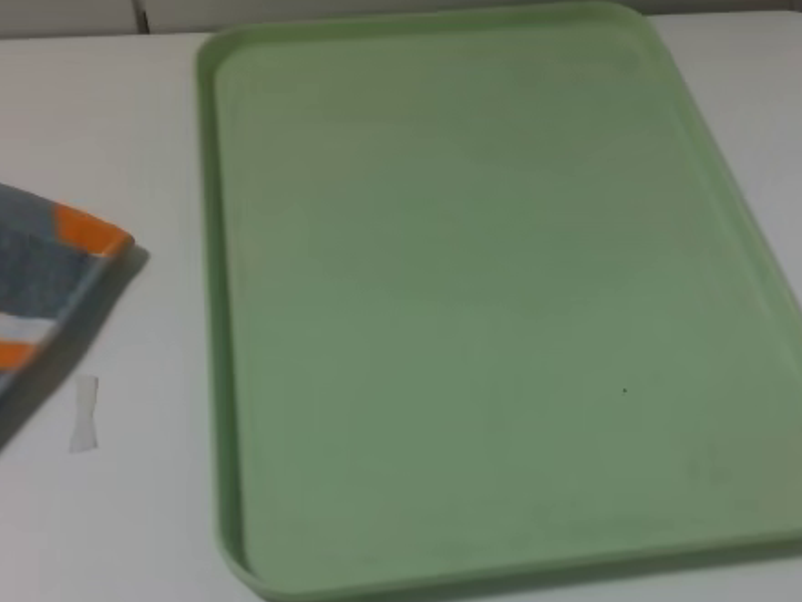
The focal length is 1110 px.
Q: The tray at (x=513, y=343) is where the small white scrap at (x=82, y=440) has to end up. Which way does it move, left or right?
A: right
Q: Picture-wise, does getting the small white scrap to the tray at (x=513, y=343) require moving it down or up?
A: up
Q: In the robot's view, is the tray at (x=513, y=343) narrower than 0.1 m? Reply YES or NO.
A: NO.
